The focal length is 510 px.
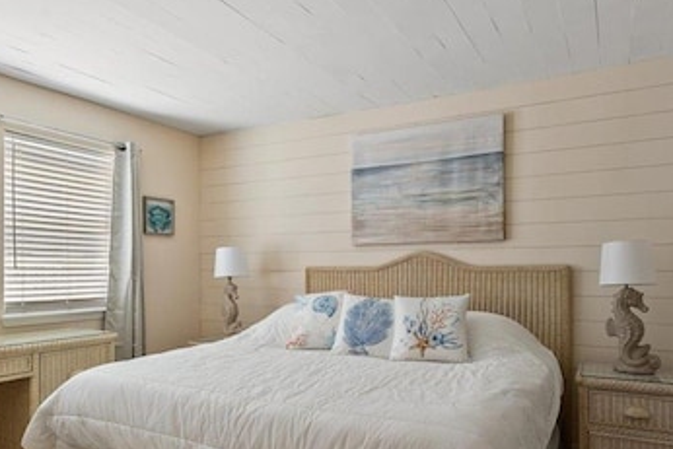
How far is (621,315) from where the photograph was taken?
2.64m

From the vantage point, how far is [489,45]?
9.33 ft

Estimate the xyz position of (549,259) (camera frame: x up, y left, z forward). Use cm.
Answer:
(-24, -135, 315)

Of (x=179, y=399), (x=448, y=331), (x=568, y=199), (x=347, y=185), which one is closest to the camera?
(x=179, y=399)

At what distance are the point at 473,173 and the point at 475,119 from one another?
0.36 meters

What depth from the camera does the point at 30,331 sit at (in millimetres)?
3344

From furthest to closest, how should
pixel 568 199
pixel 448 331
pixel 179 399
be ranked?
pixel 568 199 > pixel 448 331 > pixel 179 399

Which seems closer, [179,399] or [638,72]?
[179,399]

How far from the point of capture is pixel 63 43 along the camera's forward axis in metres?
2.87

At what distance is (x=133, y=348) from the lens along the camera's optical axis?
3.80 m

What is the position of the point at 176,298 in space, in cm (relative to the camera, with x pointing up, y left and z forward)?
(-67, 139, 439)

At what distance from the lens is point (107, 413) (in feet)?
6.76

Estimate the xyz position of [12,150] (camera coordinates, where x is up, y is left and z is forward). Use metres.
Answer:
(0.45, 2.09, 3.39)

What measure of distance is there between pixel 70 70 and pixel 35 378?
6.06 feet

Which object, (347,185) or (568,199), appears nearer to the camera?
(568,199)

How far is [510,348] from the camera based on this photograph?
8.67 feet

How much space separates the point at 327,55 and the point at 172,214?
7.00 ft

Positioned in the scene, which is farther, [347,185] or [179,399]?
[347,185]

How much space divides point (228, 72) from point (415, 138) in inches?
52.0

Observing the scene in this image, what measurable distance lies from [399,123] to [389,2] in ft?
4.44

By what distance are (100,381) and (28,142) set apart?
6.70 feet

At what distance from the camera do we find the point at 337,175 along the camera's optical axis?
13.0ft

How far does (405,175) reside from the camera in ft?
12.0
